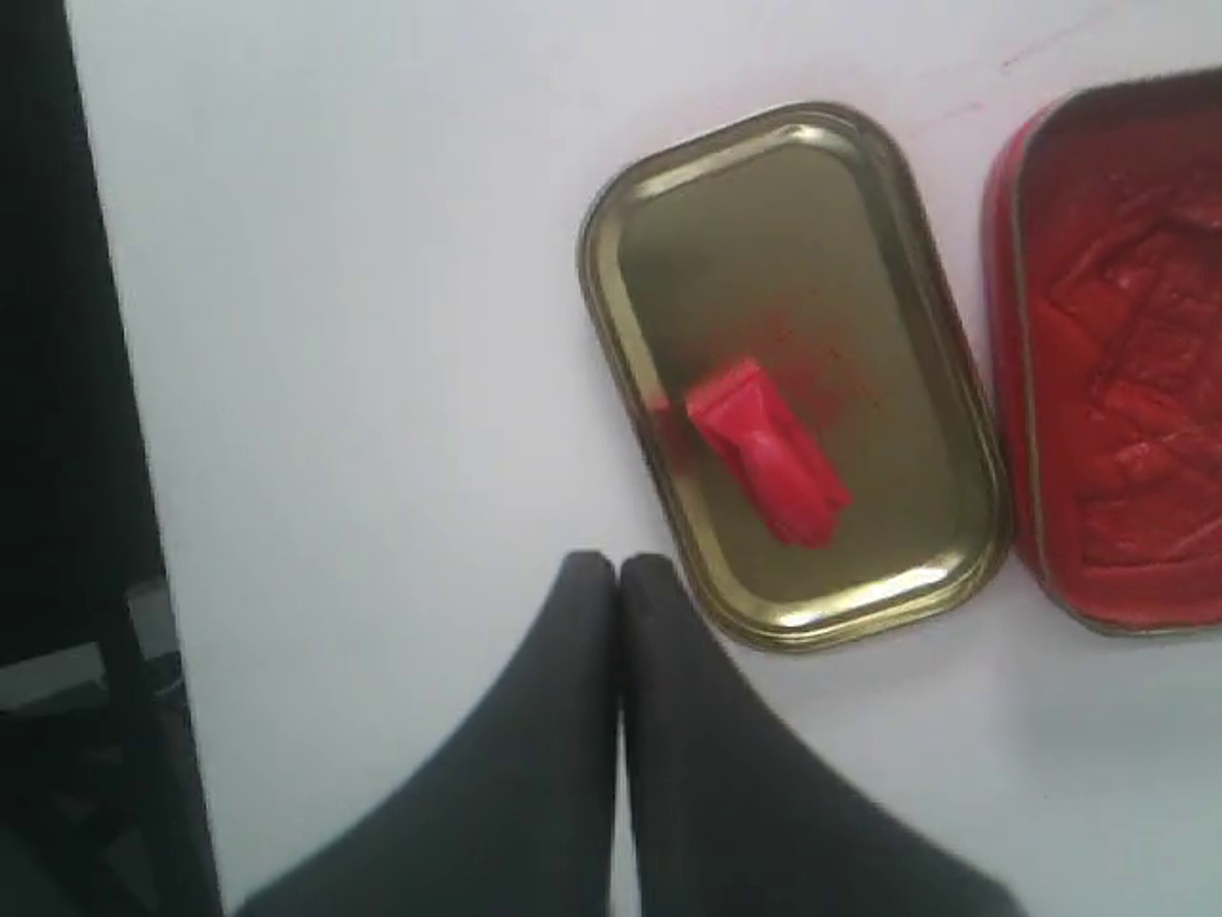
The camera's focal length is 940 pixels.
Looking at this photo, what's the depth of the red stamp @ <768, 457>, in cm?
24.7 cm

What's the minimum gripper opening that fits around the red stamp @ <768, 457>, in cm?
2.4 cm

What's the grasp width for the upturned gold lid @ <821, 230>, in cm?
9.0 cm

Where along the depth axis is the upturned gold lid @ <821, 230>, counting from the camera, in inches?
9.9 in

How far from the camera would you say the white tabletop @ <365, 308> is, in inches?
10.3 in

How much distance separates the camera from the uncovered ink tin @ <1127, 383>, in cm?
24.7 cm

